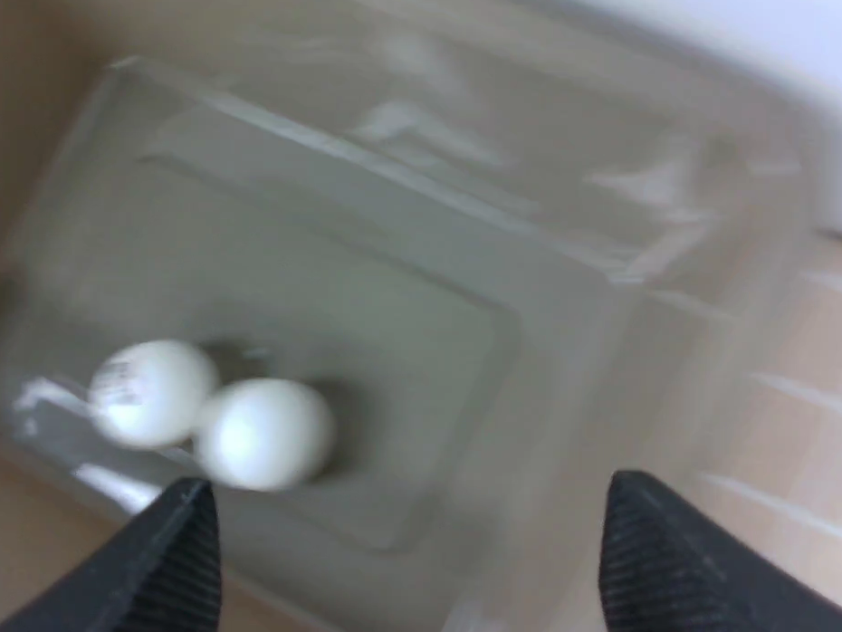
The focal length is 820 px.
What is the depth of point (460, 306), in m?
0.305
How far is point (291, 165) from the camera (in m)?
0.325
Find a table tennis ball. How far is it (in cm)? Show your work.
Pixel: (153, 384)
Opposite edges: (153, 341), (153, 448)
Span in pixels = 448 − 341 = 107 px
Actual span ≈ 3.8 cm
Depth = focal length × actual span / span in pixels = 820 × 3.8 / 107 = 29.1 cm
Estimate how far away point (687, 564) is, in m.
0.089
